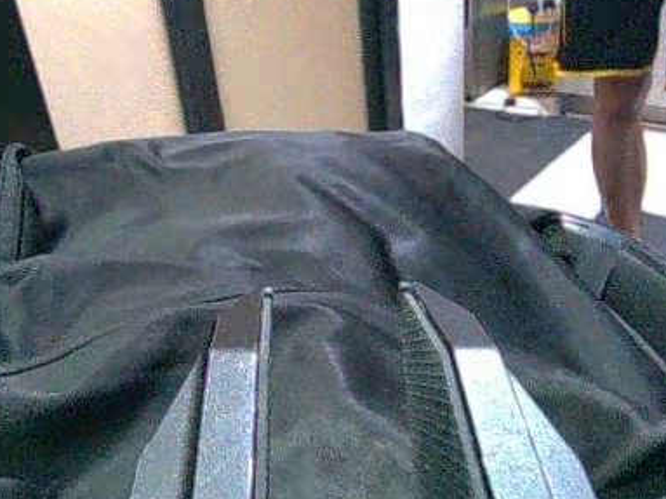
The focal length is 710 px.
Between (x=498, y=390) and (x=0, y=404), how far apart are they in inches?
4.60

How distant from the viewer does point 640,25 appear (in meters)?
1.019

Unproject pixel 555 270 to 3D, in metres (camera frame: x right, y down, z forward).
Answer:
(0.080, 0.007, 0.268)

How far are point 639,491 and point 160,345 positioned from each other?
4.60 inches

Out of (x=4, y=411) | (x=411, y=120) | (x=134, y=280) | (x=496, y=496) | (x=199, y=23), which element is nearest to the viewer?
(x=496, y=496)

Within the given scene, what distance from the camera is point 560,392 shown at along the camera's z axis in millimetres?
190

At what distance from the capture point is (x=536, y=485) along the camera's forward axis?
0.074 metres

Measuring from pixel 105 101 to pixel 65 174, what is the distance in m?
0.555

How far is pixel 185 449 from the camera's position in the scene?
7.6 centimetres

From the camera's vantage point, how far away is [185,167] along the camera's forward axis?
0.926 ft

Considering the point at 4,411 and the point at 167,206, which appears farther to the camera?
the point at 167,206

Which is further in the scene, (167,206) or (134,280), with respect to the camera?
(167,206)

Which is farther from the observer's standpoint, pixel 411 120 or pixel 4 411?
pixel 411 120

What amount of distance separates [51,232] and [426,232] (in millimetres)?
138

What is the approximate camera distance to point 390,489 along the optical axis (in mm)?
151

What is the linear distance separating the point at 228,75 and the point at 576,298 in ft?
2.232

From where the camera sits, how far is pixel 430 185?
29.6 cm

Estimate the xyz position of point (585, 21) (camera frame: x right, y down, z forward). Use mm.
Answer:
(357, -326, 1033)

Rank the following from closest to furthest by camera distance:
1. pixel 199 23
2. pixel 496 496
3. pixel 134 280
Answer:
1. pixel 496 496
2. pixel 134 280
3. pixel 199 23

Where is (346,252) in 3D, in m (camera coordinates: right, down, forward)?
(0.004, 0.001, 0.249)

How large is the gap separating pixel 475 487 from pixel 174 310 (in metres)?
0.123

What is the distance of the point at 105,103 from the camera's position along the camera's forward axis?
2.537 ft

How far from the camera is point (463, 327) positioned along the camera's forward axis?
0.096m
